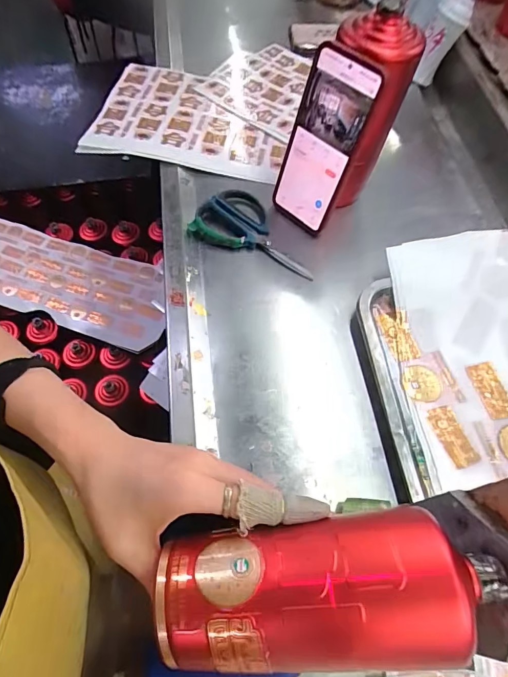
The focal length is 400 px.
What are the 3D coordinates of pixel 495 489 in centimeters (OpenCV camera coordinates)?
(14.8, 9.5, 24.8)

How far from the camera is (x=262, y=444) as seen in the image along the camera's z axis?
1.216 ft

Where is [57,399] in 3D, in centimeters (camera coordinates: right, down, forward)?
(-14.6, 4.6, 27.7)

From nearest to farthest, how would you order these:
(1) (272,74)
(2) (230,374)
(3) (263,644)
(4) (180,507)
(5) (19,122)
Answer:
1. (3) (263,644)
2. (4) (180,507)
3. (2) (230,374)
4. (1) (272,74)
5. (5) (19,122)

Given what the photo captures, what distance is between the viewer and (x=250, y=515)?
0.736 ft

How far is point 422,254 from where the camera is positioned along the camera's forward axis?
48.8cm

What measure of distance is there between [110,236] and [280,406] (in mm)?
854

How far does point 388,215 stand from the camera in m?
0.574

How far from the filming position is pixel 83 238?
107.5 cm

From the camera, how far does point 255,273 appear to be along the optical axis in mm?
481

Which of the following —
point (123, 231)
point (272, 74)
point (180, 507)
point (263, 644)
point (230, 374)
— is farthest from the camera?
point (123, 231)

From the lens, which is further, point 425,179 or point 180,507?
point 425,179

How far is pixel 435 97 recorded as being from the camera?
30.25 inches

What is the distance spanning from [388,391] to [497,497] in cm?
14.8

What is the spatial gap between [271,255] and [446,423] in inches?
10.38

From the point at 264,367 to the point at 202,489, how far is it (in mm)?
197

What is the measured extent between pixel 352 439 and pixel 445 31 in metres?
0.705

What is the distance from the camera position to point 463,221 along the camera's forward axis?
1.841 ft

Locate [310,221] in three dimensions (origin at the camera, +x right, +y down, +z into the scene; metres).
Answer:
(0.066, -0.139, 0.519)

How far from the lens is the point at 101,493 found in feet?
0.771

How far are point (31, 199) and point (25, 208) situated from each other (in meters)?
0.031

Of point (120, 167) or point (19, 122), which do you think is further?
point (19, 122)

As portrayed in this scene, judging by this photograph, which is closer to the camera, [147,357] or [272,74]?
[272,74]
